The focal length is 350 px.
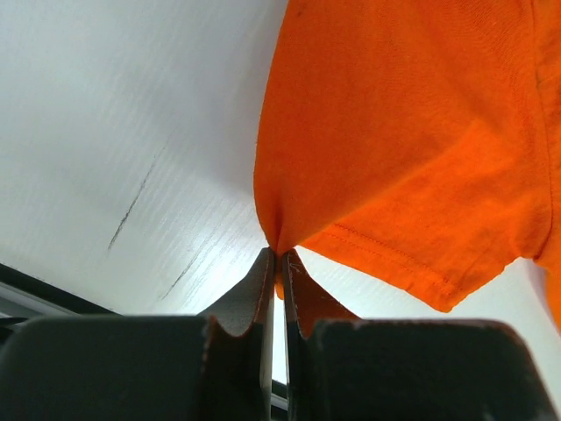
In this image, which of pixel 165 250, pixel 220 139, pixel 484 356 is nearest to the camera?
pixel 484 356

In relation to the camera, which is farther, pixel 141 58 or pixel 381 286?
pixel 381 286

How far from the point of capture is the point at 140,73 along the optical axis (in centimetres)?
13.9

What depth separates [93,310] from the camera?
0.21m

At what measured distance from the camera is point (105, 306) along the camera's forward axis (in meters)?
0.21

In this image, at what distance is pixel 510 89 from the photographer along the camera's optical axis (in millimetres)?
144

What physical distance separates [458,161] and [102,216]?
177 mm

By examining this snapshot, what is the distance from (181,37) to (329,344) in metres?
0.14

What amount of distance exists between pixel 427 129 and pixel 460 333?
13.2 centimetres

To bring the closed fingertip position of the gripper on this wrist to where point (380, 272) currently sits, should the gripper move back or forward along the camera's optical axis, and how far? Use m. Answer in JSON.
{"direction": "forward", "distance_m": 0.037}

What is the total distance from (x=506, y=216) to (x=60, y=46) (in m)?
0.22

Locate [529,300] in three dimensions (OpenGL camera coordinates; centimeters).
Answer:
(15.9, -5.0, -20.8)

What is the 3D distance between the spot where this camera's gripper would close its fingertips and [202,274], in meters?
0.07

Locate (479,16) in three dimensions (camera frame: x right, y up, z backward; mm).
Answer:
(79, 79, -128)

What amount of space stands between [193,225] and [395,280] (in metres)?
0.12

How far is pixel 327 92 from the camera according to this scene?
0.13 metres

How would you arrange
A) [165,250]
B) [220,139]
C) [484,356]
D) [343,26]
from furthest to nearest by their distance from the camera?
[165,250] → [220,139] → [343,26] → [484,356]

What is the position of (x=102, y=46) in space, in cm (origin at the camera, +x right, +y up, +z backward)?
(-6.8, 6.9, -13.4)

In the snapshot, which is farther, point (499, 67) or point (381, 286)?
point (381, 286)

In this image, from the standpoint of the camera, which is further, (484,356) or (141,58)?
(141,58)

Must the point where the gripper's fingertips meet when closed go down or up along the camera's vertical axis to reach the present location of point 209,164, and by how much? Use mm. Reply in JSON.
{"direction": "up", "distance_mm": 43}

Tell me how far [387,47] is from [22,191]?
17.9 cm

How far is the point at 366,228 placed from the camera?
17.1cm

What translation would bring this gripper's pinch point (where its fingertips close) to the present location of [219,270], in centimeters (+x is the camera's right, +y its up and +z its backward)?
(-3.0, -1.2, -4.7)

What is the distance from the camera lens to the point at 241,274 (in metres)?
0.20

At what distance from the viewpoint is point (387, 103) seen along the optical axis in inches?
5.50

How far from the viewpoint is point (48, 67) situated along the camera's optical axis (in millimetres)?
138
